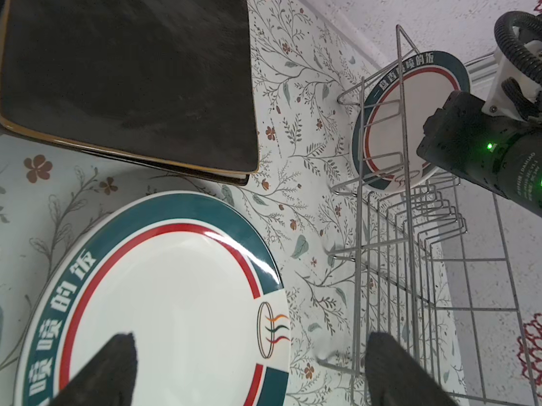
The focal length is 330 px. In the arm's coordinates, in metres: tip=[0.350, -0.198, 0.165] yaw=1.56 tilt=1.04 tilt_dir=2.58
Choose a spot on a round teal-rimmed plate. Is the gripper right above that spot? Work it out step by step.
Round teal-rimmed plate: at (169, 277)
Going straight down, the gripper lands at: (81, 325)
Offset right in the picture: about 0.064 m
Offset up in the picture: about 0.029 m
Picture right, in the arm's axes = (cos(yaw), sin(yaw)) = (cos(1.56), sin(1.56)) = (0.011, 1.000)
Picture up, in the arm's axes = (-sin(yaw), cos(yaw)) = (-1.000, 0.011)
Move = offset right * picture right + offset up * picture up = 0.064 * (0.011, 1.000) + 0.029 * (-1.000, 0.011) = (-0.028, 0.064) m
Target = tip + move = (0.350, -0.198) + (-0.028, 0.064) = (0.322, -0.134) m
Distance to move = sqrt((-0.028)^2 + 0.064^2) = 0.070 m
Lined up (within 0.02 m)? 0.070 >= 0.02, so no
